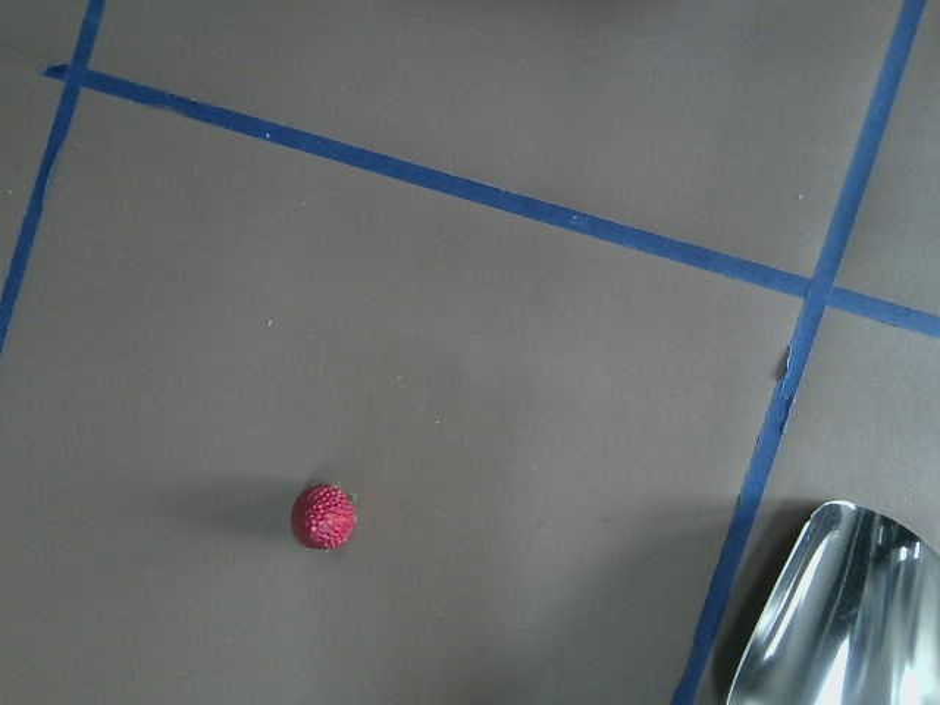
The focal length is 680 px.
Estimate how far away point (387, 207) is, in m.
0.34
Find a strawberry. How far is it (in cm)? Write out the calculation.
Position in the image: (325, 513)
Edge pixels: (291, 517), (356, 517)
Size in the image = 356 - 291 = 65 px
Real size ~ 3.1 cm
Depth = focal length * real size / size in the image = 680 * 3.1 / 65 = 32.4 cm
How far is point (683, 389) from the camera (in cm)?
33.2
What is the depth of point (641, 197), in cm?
33.3
